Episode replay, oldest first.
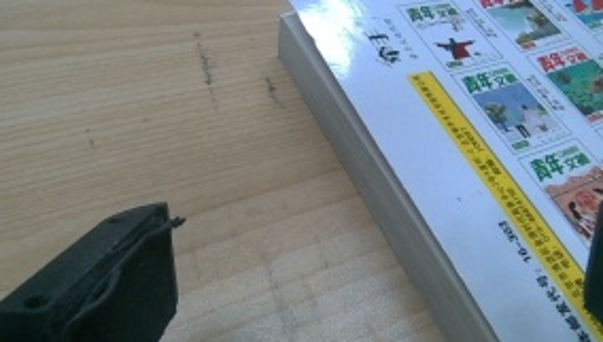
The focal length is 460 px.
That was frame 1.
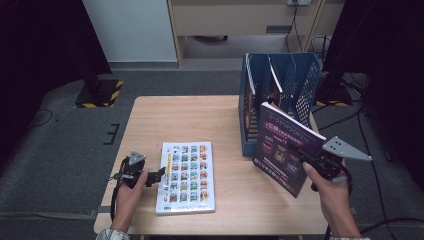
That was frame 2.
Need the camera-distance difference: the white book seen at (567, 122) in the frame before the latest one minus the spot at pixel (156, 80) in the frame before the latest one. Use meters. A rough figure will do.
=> approximately -0.03m
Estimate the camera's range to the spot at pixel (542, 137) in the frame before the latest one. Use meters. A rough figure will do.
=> approximately 0.14m
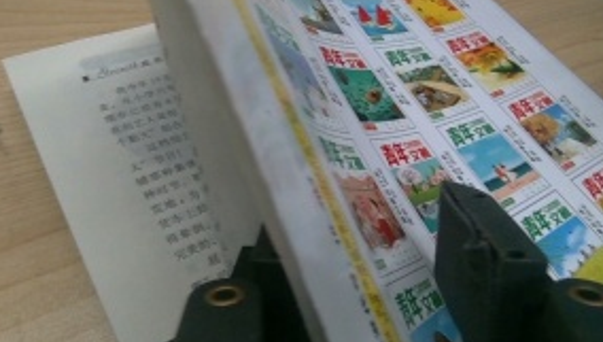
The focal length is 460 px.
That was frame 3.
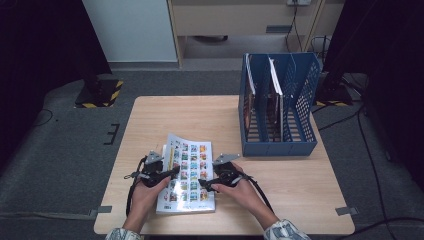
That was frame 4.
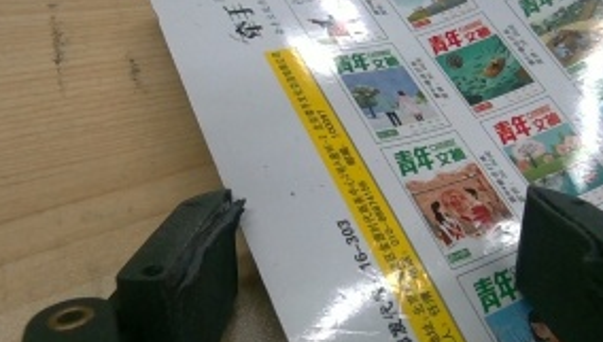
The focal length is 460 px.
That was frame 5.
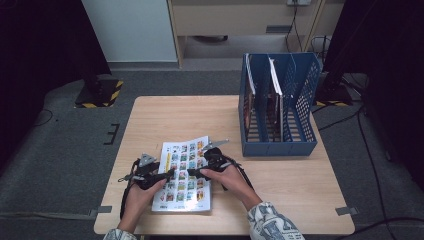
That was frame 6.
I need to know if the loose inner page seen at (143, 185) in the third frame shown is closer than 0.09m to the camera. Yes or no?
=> no
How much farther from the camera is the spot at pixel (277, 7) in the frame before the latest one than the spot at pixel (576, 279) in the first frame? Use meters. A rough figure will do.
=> 0.03m
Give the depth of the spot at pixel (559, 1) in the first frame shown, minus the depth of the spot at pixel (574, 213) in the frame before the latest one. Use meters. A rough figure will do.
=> 0.10m
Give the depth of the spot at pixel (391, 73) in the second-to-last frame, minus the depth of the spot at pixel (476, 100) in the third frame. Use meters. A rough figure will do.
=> -0.04m
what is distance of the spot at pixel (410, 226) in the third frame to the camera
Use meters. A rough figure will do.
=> approximately 0.12m
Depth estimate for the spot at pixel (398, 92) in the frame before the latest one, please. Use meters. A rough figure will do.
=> approximately 0.12m
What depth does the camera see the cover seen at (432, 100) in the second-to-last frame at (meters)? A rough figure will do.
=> approximately 0.12m
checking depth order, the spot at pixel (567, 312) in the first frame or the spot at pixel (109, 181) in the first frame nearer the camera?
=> the spot at pixel (567, 312) in the first frame
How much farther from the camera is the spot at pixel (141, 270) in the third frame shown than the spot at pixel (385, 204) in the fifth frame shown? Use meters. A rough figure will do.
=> 0.03m
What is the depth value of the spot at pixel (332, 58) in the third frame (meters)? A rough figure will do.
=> approximately 0.17m
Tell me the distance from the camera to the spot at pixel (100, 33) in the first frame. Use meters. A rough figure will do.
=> approximately 0.19m
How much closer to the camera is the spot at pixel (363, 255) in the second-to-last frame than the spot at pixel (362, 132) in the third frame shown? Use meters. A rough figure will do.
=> 0.06m
